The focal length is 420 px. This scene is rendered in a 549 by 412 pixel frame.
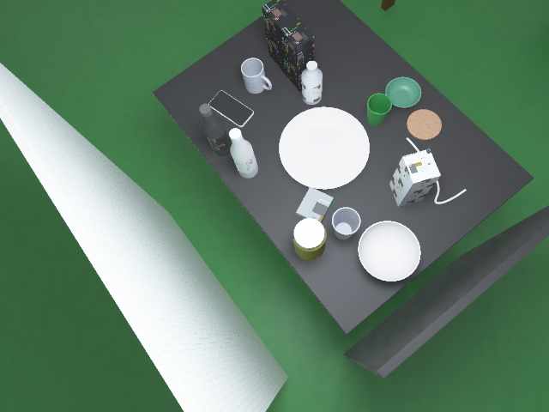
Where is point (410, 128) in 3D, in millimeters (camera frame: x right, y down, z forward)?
(407, -232, 1270)

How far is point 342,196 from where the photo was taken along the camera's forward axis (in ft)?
4.03

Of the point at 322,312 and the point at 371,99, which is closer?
the point at 371,99

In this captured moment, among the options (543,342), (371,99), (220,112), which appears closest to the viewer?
(371,99)

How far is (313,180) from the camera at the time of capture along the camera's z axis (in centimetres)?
123.8

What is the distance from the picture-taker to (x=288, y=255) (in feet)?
3.91

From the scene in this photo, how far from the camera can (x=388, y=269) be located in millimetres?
1150

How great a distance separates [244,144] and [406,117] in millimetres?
519

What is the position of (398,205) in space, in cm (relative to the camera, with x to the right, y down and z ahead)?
(35.0, -0.1, 119.8)

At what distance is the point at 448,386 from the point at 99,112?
7.348 ft

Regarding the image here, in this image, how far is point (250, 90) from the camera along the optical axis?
1345 millimetres

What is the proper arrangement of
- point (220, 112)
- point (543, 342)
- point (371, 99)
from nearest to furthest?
point (371, 99), point (220, 112), point (543, 342)

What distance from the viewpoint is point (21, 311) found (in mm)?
2084

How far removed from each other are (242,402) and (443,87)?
1988 millimetres

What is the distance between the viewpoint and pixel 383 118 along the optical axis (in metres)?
1.23

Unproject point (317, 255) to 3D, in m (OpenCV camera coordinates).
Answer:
(0.116, 0.132, 1.133)

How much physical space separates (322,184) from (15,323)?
1.75 metres

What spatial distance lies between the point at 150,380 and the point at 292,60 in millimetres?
1537

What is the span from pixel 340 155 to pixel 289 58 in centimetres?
32.0

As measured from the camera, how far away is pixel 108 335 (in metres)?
2.01

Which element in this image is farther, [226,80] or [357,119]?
[226,80]

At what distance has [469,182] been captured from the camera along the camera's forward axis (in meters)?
1.21

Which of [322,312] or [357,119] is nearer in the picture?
[357,119]
